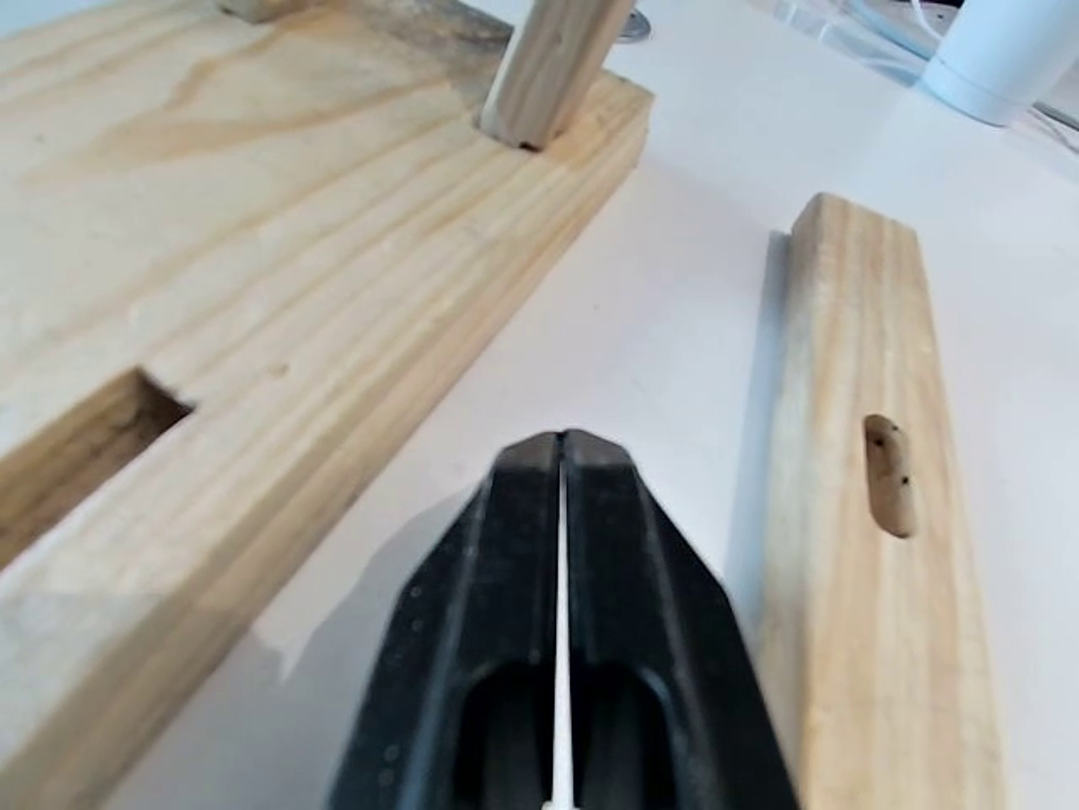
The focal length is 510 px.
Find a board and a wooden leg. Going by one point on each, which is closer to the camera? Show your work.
Board: at (874, 658), depth ≈ 9.1 cm
Wooden leg: at (557, 51), depth ≈ 12.3 cm
Comparison: 9.1 < 12.3
Closer to the camera: board
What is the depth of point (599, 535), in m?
0.07
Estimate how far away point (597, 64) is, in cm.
13.2
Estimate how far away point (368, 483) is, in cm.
10.7
